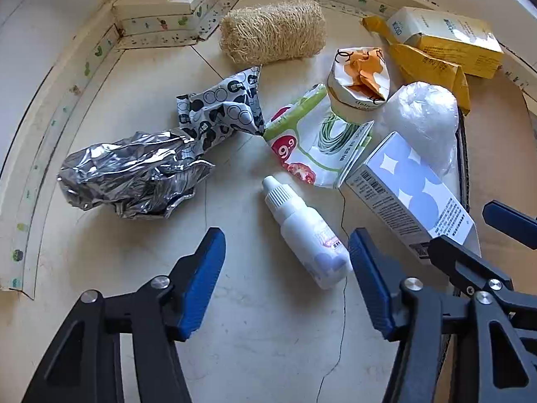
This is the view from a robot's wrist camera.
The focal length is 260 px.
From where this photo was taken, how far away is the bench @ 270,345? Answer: 0.128 metres
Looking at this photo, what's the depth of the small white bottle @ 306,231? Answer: 0.134 metres
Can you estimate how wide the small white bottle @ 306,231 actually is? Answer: 0.025 metres
